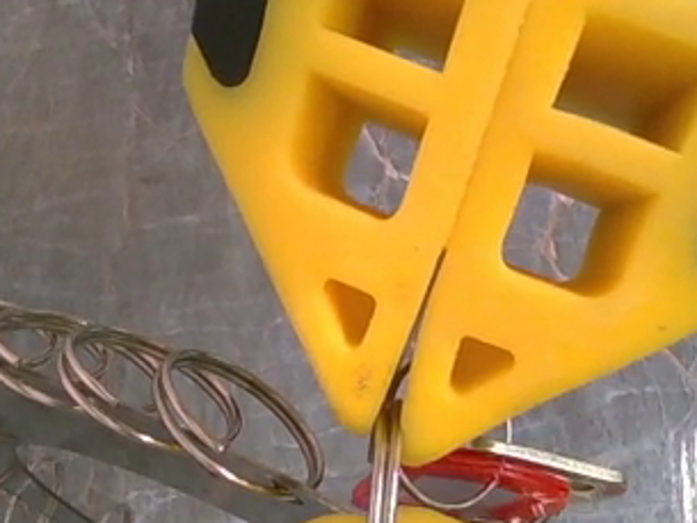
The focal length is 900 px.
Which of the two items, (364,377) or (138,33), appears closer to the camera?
(364,377)

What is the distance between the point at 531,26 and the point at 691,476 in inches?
9.85

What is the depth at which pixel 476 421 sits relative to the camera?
0.270 ft

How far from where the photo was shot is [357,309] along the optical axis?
8.5 centimetres

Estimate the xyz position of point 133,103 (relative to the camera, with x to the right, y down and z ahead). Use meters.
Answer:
(-0.085, -0.062, 0.354)

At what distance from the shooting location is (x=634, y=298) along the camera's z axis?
7.4 centimetres

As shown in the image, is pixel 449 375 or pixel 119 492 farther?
pixel 119 492

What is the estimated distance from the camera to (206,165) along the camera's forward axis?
0.340 meters

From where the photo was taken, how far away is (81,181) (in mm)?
335

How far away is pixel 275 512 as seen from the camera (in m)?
0.273

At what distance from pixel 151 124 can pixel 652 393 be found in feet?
0.683

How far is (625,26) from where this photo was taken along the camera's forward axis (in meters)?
0.066

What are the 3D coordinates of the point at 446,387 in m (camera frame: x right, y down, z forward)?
(0.009, 0.011, 0.082)

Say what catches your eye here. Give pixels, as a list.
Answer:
- keyring (62,375)
- keys (501,480)

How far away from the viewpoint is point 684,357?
11.95 inches

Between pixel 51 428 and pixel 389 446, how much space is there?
22.6 cm

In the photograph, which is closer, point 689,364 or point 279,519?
point 279,519

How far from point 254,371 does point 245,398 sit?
1.0 cm
